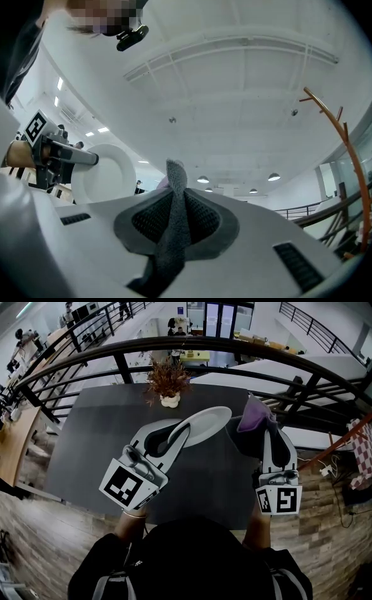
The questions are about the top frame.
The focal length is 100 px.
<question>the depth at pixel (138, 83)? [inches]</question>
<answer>Approximately 83.5 inches.</answer>
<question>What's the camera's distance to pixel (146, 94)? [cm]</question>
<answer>About 248.6 centimetres.</answer>
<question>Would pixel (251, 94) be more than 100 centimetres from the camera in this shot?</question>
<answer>yes</answer>
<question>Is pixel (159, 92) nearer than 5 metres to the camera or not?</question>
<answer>yes</answer>
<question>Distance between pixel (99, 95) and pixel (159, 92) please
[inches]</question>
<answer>Best guess: 62.7 inches.</answer>
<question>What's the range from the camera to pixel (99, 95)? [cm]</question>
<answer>I'd estimate 143.1 centimetres.</answer>
